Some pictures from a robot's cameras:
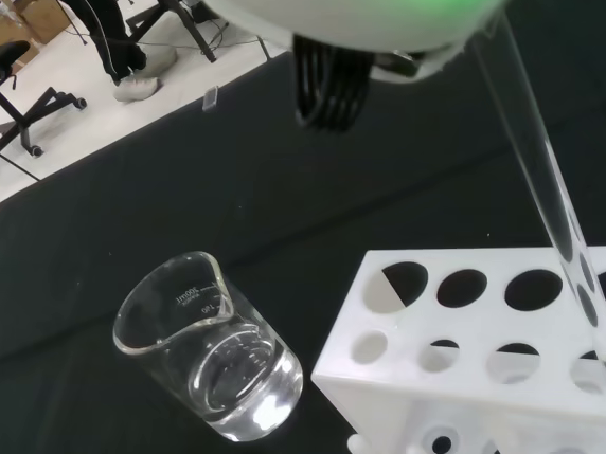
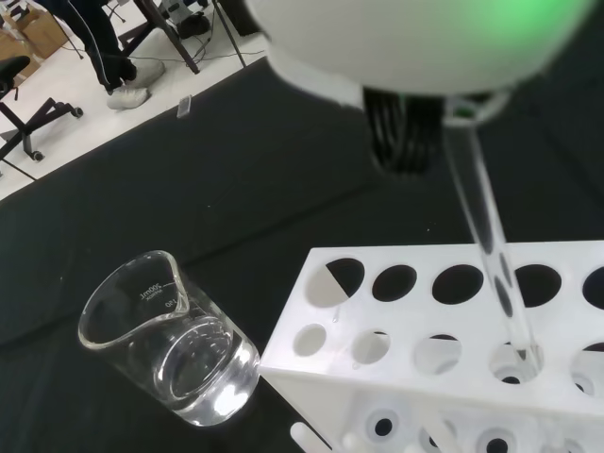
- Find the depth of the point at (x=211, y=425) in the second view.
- The camera is 1.2 ft from the point at (x=211, y=425) in the second view.
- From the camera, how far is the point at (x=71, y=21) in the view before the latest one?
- Looks like 16.4 ft.
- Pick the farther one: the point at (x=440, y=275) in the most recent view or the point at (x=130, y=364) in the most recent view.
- The point at (x=130, y=364) in the most recent view, I'd say.
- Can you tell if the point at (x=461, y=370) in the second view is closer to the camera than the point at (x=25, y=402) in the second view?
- Yep.
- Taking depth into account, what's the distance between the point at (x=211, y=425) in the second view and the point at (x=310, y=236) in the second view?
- Estimated: 0.5 ft.
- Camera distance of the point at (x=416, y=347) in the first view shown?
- It's about 0.8 ft away.
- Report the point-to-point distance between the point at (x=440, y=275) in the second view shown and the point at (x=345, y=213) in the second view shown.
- 0.7 ft or so.
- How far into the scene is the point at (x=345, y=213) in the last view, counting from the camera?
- Depth: 1.5 ft.
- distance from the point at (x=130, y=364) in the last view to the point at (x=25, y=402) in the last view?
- Just about 0.7 ft.
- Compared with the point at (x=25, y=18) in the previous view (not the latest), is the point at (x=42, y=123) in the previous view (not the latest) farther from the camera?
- Nope.
